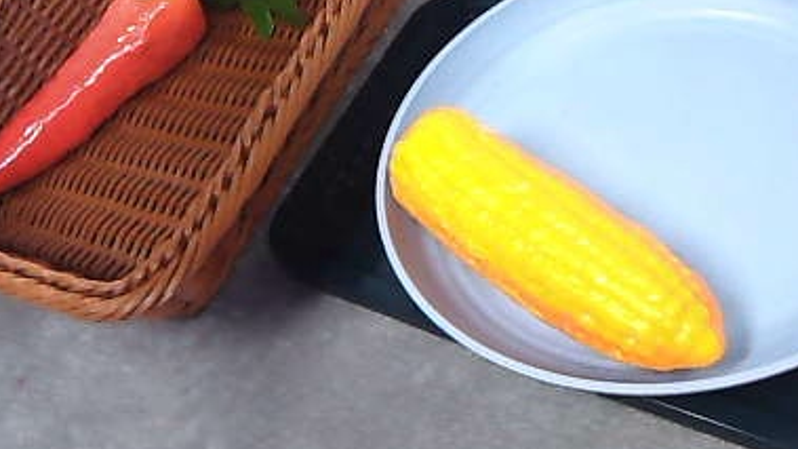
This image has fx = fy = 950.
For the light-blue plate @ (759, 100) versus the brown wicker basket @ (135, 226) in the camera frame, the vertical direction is up.
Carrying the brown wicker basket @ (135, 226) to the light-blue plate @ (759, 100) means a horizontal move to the right in the frame.
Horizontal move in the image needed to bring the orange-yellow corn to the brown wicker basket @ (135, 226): left.
